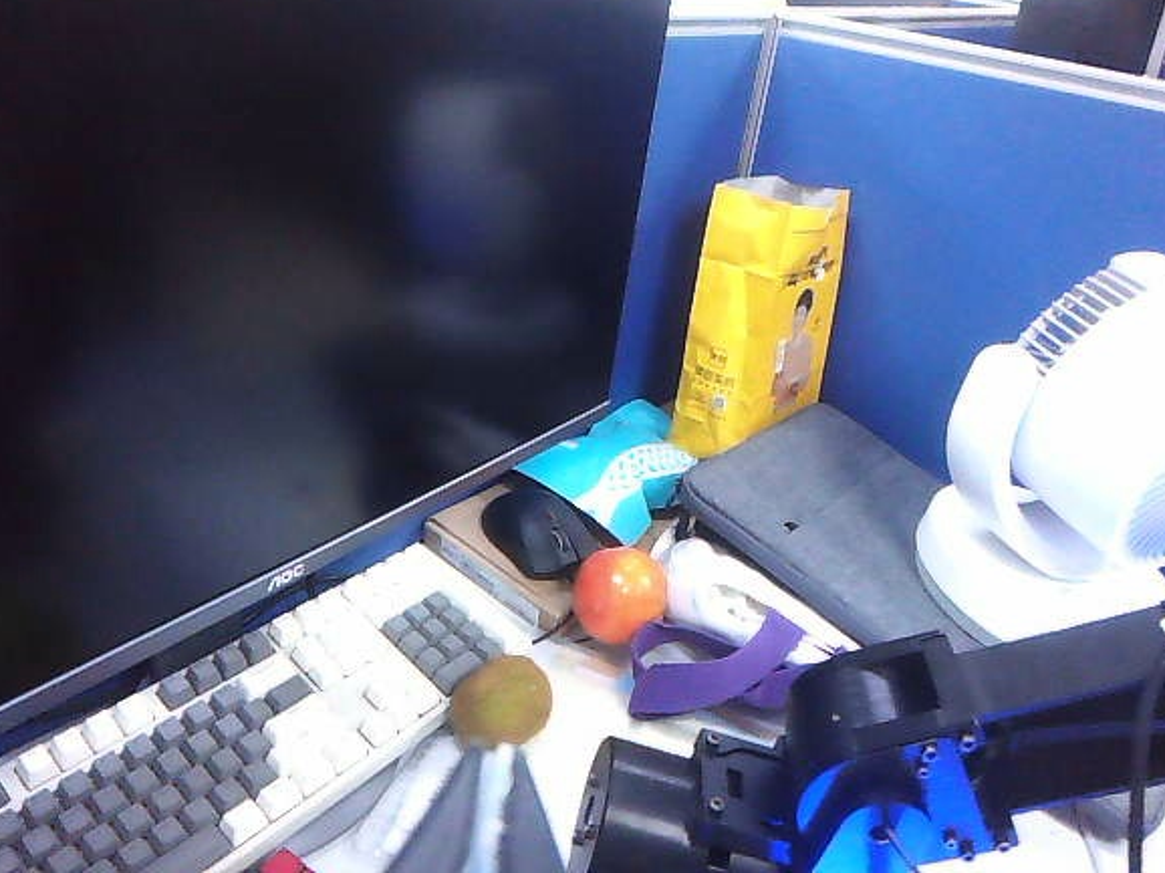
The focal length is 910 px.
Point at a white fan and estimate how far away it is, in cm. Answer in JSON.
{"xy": [1079, 428], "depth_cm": 63.8}
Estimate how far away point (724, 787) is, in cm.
34.6
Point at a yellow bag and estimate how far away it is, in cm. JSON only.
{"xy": [774, 232], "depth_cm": 84.1}
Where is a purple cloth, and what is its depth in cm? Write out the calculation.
Location: (752, 672)
Edges: (633, 669), (785, 659)
Size in the image = √((785 − 633)² + (669 − 659)²) = 152 px
Real size ≈ 11.1 cm
Distance = focal length × real size / size in the image = 910 × 11.1 / 152 = 66.5 cm
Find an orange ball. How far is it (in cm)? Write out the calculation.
Location: (617, 581)
Edges: (620, 547), (620, 642)
Size in the image = 642 − 547 = 95 px
Real size ≈ 7.3 cm
Distance = focal length × real size / size in the image = 910 × 7.3 / 95 = 69.9 cm
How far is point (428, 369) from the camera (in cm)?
54.8
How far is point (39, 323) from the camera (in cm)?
35.5
